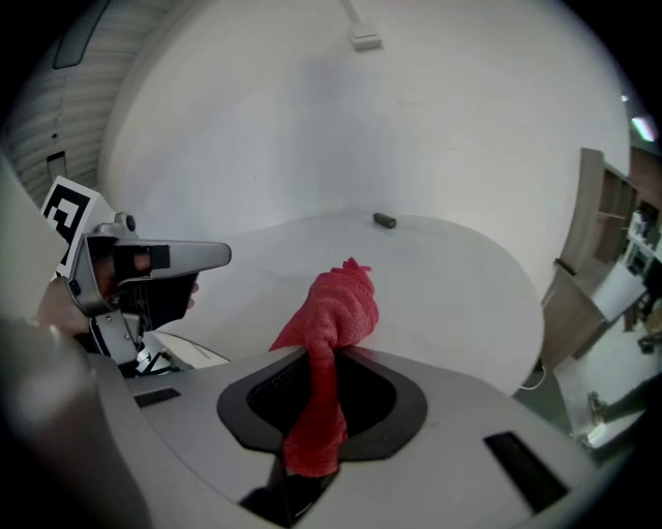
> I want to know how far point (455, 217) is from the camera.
roughly 448 millimetres
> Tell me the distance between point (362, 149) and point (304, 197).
roughly 259 millimetres
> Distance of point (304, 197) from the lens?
roughly 544 millimetres
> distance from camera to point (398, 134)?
roughly 360 millimetres
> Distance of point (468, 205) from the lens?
roughly 412 millimetres
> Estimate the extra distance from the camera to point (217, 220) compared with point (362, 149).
roughly 287 millimetres
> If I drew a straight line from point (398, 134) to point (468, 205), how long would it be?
roughly 330 millimetres
